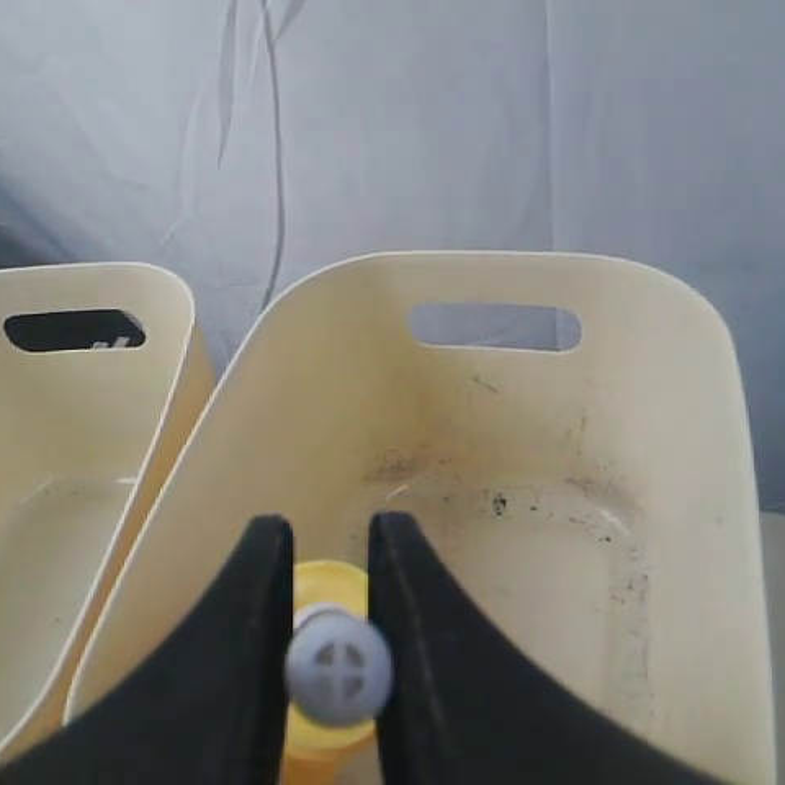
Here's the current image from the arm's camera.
How far does the round cap at <339, 666> lie from the point of view of this shot, in inches? Answer in a sentence.
Answer:
The round cap at <339, 666> is at a depth of 3.5 inches.
